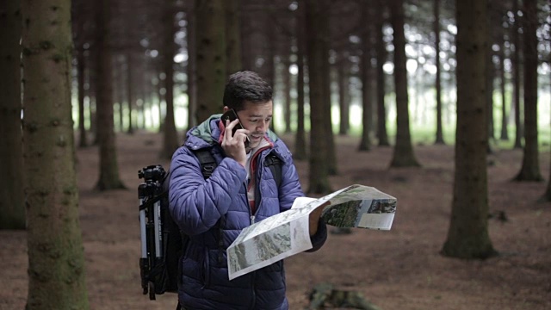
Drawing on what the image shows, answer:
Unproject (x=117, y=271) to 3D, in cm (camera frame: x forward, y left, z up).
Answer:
(971, 207, -153)

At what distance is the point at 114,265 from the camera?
10.1 meters

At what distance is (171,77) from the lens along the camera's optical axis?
24031 mm

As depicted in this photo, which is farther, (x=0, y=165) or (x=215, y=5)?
(x=0, y=165)

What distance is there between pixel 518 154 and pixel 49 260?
25.8m

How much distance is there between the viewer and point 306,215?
2941mm

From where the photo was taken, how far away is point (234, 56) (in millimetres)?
12797

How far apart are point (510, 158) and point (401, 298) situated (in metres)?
20.5

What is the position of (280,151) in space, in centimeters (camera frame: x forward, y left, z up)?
(334, -2, 1)

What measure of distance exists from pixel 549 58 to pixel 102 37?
10.3 m

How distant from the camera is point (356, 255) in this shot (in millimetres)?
11359

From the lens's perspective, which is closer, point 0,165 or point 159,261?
point 159,261

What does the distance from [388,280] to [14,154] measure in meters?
5.87

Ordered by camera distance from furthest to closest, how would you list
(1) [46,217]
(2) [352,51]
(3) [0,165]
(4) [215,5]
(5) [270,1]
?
(2) [352,51] → (5) [270,1] → (3) [0,165] → (4) [215,5] → (1) [46,217]

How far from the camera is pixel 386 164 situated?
24750 mm

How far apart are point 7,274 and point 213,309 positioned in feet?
20.9

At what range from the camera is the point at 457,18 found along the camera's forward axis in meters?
9.95

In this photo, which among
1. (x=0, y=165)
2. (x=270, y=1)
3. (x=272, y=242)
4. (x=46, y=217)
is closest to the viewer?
(x=272, y=242)

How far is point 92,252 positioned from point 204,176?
817cm

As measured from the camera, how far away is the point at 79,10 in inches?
732

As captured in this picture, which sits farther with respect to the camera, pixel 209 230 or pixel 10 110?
pixel 10 110

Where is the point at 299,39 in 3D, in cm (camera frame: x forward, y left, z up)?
(2230, -71, 349)

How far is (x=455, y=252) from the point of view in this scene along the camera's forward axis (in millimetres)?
10391
